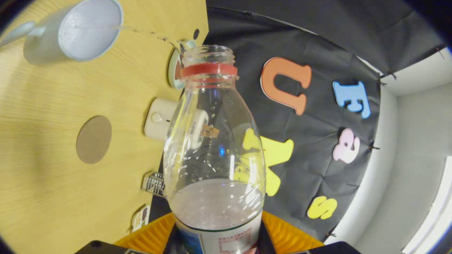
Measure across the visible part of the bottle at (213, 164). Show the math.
True span ~ 5.8 cm
Edges: (163, 164), (264, 164)
Apparent span = 264 - 163 = 101 px
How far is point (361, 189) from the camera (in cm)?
102.4
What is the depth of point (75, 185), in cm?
22.7
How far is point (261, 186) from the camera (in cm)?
9.9
